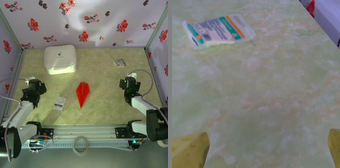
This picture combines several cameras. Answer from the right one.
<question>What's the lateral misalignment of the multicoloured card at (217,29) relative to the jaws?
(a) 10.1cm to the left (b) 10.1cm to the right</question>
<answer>(a) 10.1cm to the left</answer>
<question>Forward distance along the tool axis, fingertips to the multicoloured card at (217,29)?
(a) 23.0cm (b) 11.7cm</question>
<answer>(a) 23.0cm</answer>
